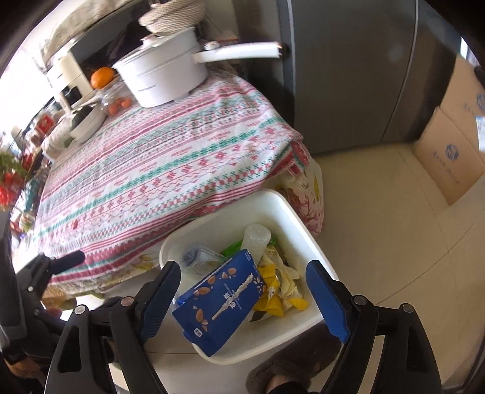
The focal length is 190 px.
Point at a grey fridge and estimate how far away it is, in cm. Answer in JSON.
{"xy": [348, 75], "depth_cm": 31.4}
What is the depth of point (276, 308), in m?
0.329
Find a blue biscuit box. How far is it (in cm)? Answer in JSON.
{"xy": [221, 299], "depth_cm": 25.0}
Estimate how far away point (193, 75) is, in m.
0.362
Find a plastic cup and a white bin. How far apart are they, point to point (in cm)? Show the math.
Plastic cup: pixel (256, 238), depth ~ 34.6 cm
White bin: pixel (290, 208), depth ~ 27.4 cm
Difference across the image ~ 7.1 cm
Depth difference = 34.6 - 27.4 = 7.2 cm
Distance = sqrt(difference across the image**2 + depth difference**2) = sqrt(7.1**2 + 7.2**2) = 10.1 cm
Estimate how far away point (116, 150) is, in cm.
36.0
